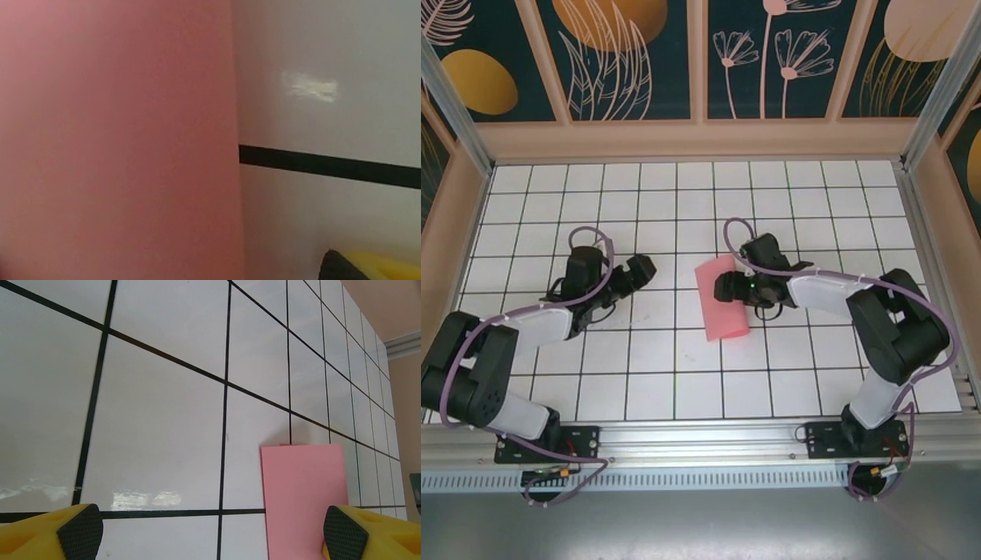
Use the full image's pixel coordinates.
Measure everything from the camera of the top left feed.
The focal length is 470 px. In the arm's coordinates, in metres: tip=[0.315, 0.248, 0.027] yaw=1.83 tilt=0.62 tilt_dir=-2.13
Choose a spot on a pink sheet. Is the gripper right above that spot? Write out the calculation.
Pink sheet: pixel (84, 111)
Where the gripper would land: (153, 278)
Gap right in the picture ≈ -0.007 m
Gap up in the picture ≈ 0.034 m
Picture right, in the arm's axes = (cos(yaw), sin(yaw)) = (cos(1.83), sin(1.83)) = (-0.256, 0.967)
Picture up, in the arm's axes = (-sin(yaw), cos(yaw)) = (-0.967, -0.256)
Move = gap right × picture right + gap up × picture up = -0.007 × (-0.256, 0.967) + 0.034 × (-0.967, -0.256) = (-0.031, -0.015) m
Goal = tip + move = (0.315, 0.248) + (-0.031, -0.015) = (0.284, 0.233) m
Length of the move = √((-0.031)² + (-0.015)²) = 0.034 m
Lined up (within 0.02 m)? 0.034 ≥ 0.02, so no
